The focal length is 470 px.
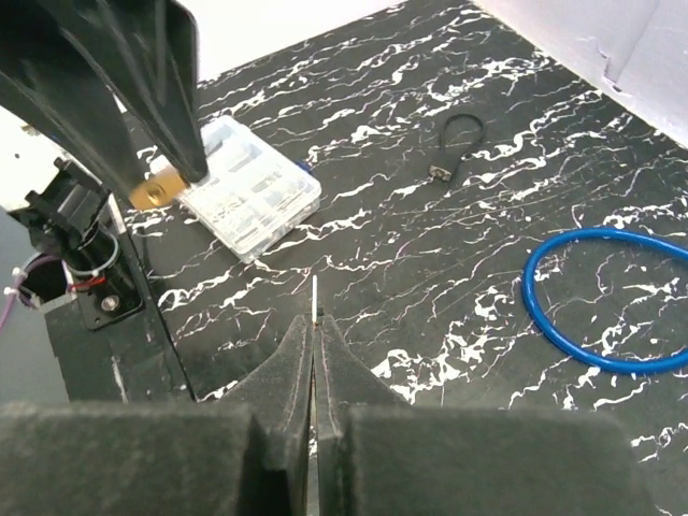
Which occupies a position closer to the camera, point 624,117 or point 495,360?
point 495,360

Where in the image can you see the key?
(314,297)

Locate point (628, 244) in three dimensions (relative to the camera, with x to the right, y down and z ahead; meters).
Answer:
(0.335, -0.016, 0.565)

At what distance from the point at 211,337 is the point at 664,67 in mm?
689

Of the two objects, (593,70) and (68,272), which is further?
(593,70)

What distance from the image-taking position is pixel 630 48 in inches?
26.66

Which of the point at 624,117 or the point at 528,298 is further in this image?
the point at 624,117

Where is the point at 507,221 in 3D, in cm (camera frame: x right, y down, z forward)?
(20.2, -4.4, 58.8)

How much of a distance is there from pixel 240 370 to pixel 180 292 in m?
0.128

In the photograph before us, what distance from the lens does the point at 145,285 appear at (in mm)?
563

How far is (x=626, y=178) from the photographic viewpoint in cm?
62.1

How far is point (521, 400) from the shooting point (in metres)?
0.468

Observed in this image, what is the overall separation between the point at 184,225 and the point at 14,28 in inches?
17.23

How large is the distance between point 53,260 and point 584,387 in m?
0.638

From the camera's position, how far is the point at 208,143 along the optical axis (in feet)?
2.055

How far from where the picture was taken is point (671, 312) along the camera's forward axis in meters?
0.516

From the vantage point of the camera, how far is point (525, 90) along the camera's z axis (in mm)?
724

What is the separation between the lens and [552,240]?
56.3 centimetres
